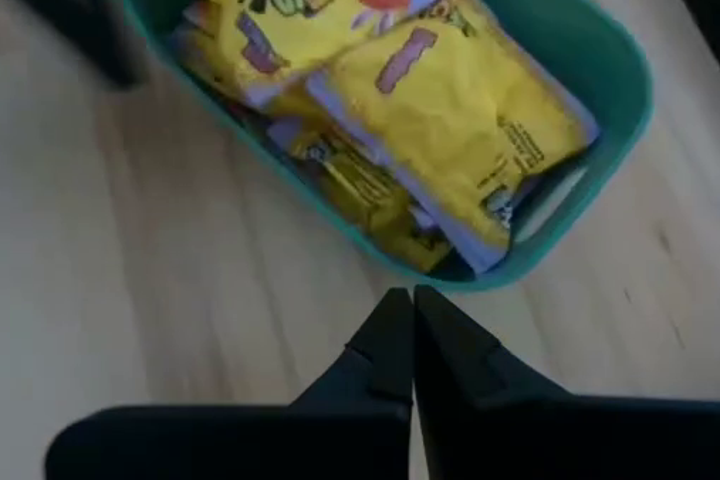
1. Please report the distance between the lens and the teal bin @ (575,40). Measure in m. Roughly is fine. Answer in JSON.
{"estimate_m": 0.16}
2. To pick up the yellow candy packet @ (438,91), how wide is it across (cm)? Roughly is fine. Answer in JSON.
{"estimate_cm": 6}
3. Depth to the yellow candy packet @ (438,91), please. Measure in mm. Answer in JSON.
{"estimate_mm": 134}
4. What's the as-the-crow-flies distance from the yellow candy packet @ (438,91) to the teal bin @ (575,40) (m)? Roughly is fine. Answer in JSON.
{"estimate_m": 0.06}
